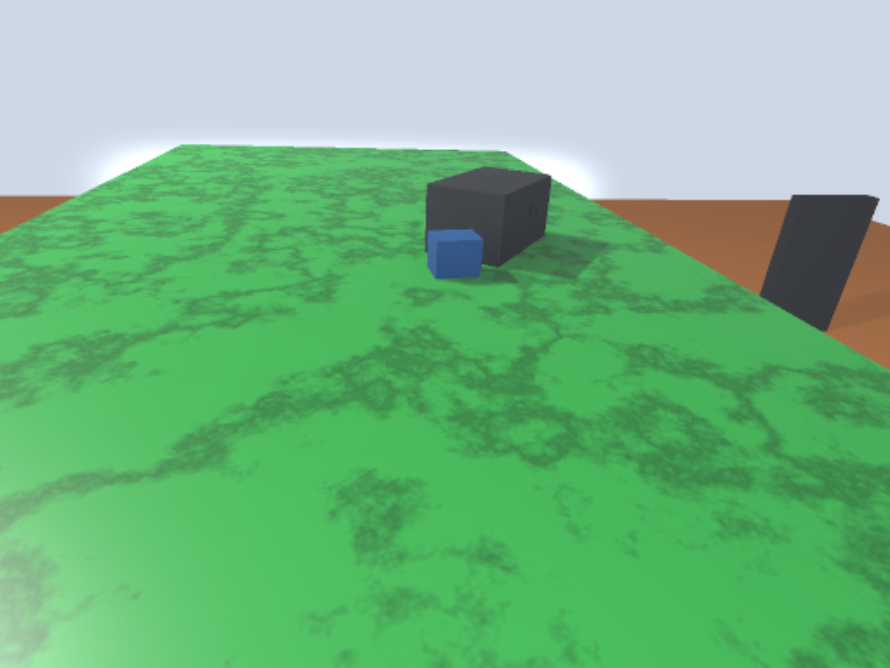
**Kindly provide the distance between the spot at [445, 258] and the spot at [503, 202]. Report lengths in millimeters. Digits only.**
56

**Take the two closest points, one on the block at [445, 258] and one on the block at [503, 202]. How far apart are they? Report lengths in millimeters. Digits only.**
6

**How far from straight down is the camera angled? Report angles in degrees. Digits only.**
64

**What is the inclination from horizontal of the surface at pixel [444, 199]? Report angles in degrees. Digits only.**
90

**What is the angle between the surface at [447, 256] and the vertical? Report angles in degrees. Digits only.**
0

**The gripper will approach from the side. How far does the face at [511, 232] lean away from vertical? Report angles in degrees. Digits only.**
0

